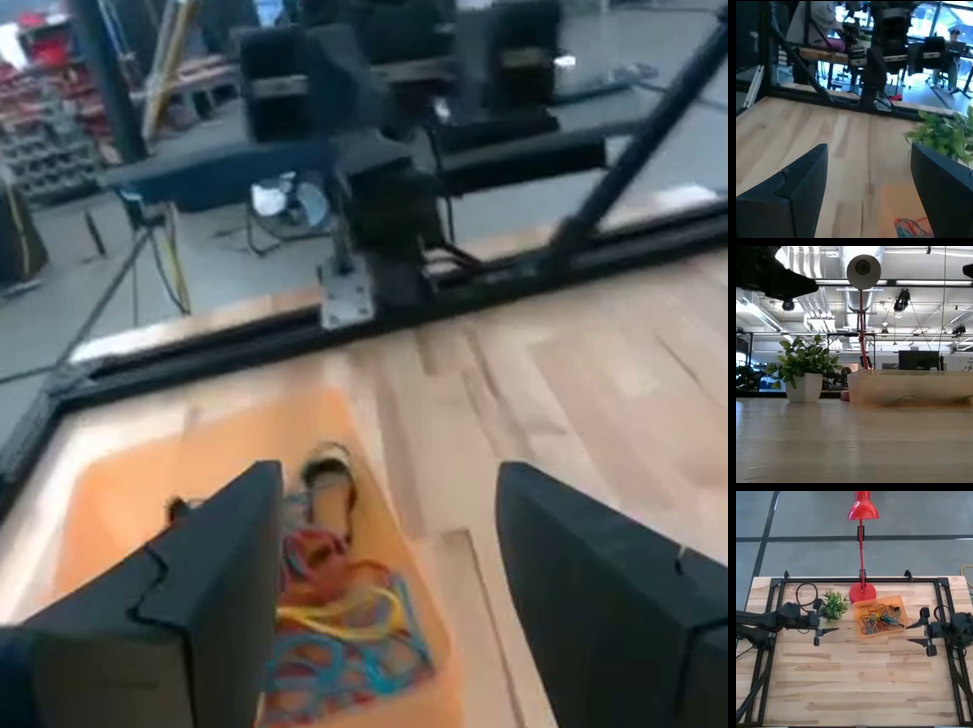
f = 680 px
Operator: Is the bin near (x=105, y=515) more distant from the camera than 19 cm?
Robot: yes
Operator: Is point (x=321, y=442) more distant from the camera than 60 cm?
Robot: no
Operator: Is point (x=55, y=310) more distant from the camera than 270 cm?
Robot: yes
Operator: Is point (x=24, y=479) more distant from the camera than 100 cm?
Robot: no
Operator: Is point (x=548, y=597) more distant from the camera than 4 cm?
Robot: yes
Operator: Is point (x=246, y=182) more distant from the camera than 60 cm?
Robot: yes
